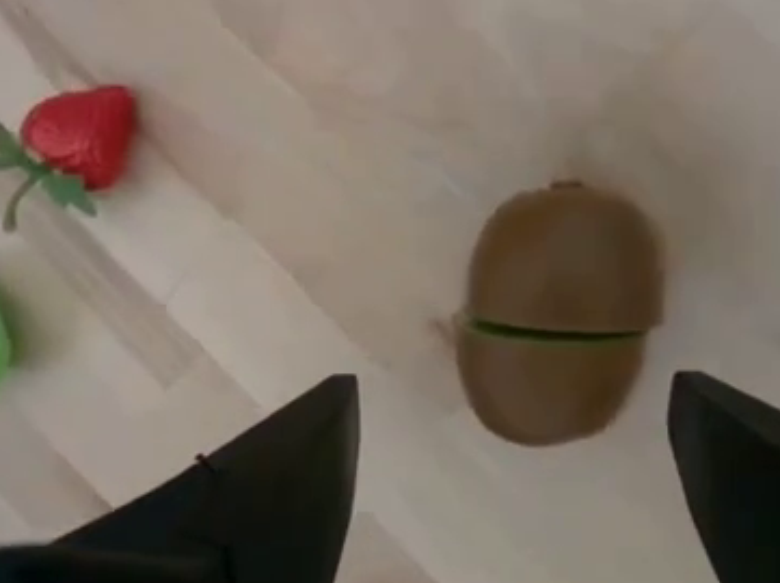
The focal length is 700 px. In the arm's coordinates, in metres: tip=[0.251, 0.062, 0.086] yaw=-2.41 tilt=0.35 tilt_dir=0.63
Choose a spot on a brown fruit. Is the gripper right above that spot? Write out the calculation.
Brown fruit: pixel (565, 277)
Going straight down, the gripper lands at: (576, 291)
Offset right in the image ≈ -0.003 m
Offset up in the image ≈ 0.003 m
Image right, in the arm's axes = (cos(yaw), sin(yaw)) = (cos(-2.41), sin(-2.41)) = (-0.744, -0.668)
Image up, in the arm's axes = (-sin(yaw), cos(yaw)) = (0.668, -0.744)
Move = offset right * image right + offset up * image up = -0.003 * (-0.744, -0.668) + 0.003 * (0.668, -0.744) = (0.004, 0.000) m
Target = tip + move = (0.251, 0.062) + (0.004, 0.000) = (0.255, 0.062) m
Distance to move = sqrt(0.004^2 + 0.000^2) = 0.004 m
Lined up (within 0.02 m)? 0.004 < 0.02, so yes
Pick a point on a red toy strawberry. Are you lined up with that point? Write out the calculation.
Red toy strawberry: pixel (81, 124)
Going straight down, the gripper lands at: (576, 291)
Offset right in the image ≈ -0.154 m
Offset up in the image ≈ 0.031 m
Image right, in the arm's axes = (cos(yaw), sin(yaw)) = (cos(-2.41), sin(-2.41)) = (-0.744, -0.668)
Image up, in the arm's axes = (-sin(yaw), cos(yaw)) = (0.668, -0.744)
Move = offset right * image right + offset up * image up = -0.154 * (-0.744, -0.668) + 0.031 * (0.668, -0.744) = (0.135, 0.080) m
Target = tip + move = (0.251, 0.062) + (0.135, 0.080) = (0.386, 0.142) m
Distance to move = sqrt(0.135^2 + 0.080^2) = 0.157 m
Lined up (within 0.02 m)? 0.157 >= 0.02, so no
